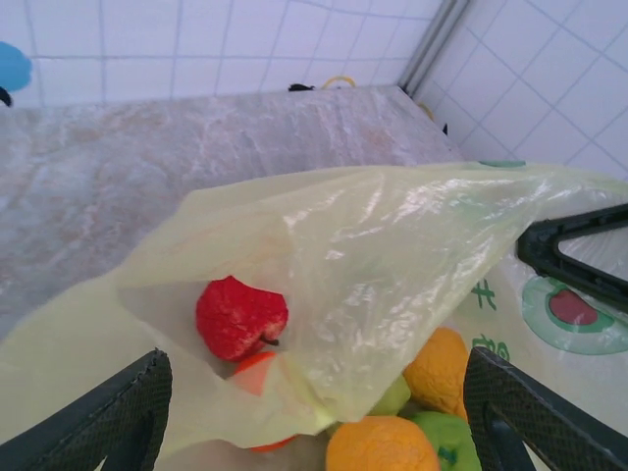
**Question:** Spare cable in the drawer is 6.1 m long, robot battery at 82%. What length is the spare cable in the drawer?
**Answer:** 6.1 m

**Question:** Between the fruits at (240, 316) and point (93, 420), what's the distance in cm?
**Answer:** ~20.4 cm

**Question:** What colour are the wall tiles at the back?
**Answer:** The wall tiles are white.

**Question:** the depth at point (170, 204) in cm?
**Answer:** ~36.7 cm

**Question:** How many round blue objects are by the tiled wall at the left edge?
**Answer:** Just one

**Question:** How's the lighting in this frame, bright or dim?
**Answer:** Fairly dim

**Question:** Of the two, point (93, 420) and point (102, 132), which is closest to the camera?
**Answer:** Point (93, 420)

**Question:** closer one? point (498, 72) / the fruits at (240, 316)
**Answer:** The fruits at (240, 316)

